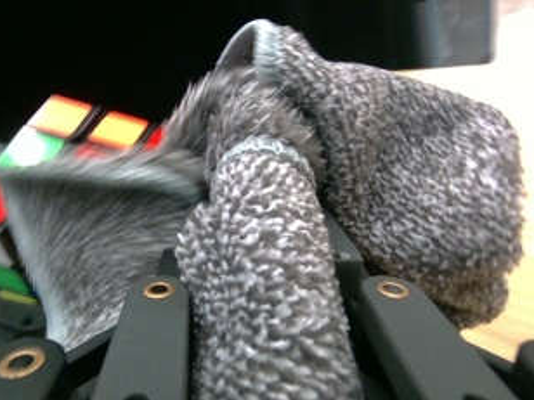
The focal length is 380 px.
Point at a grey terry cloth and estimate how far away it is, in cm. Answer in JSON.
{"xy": [422, 184], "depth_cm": 9.4}
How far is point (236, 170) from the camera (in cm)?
7.7
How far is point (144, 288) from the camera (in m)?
0.072
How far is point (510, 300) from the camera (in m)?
0.202
